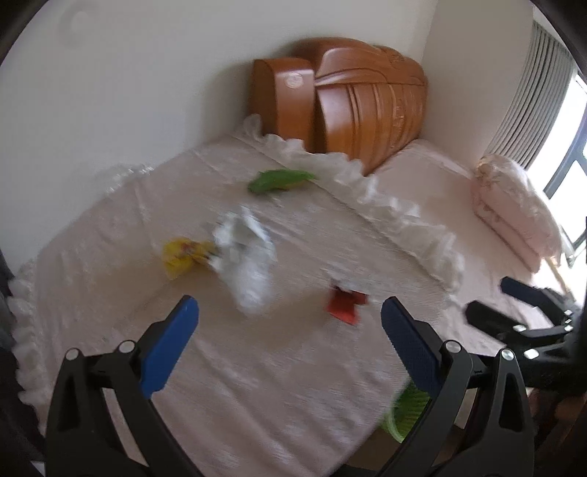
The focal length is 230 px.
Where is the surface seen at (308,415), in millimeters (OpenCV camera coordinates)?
(19, 183, 183)

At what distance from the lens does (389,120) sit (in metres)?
0.805

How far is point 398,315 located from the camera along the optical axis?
9.5cm

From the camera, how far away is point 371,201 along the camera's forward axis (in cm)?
35.7

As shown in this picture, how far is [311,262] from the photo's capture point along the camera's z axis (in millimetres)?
296

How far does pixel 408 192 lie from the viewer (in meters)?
0.938

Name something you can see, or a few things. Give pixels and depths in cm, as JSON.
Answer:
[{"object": "yellow wrapper", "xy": [181, 253], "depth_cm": 25.1}, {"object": "blurred white wrapper", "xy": [245, 253], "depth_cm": 23.7}]

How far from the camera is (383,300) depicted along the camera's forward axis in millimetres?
269

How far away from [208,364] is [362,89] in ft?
2.708

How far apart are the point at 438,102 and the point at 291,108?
1.454m

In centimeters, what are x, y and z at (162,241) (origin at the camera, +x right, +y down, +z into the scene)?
(-18.9, 0.2, 30.0)

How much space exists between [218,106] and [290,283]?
0.432m

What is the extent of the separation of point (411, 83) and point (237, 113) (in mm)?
1039

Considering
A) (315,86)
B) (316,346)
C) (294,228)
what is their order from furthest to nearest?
(315,86) → (294,228) → (316,346)

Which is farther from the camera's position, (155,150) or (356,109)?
(356,109)

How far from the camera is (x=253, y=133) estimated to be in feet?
1.590

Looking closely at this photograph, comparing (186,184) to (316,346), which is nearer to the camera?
(316,346)

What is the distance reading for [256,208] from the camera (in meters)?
0.349
